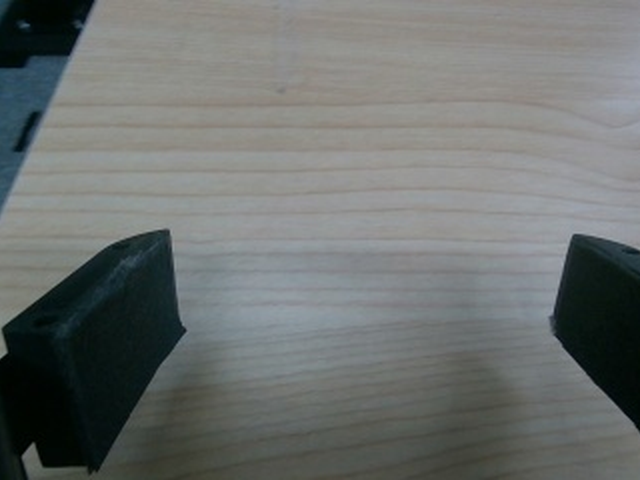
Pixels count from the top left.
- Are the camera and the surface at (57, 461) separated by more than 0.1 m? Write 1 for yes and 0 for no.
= 0
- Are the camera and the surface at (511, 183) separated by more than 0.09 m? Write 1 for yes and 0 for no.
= 1
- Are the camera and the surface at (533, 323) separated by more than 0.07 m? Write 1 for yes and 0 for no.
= 1
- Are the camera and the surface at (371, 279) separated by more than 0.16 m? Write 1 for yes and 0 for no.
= 0
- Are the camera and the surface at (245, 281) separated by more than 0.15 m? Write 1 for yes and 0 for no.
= 0
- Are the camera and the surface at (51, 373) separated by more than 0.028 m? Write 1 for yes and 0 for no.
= 1
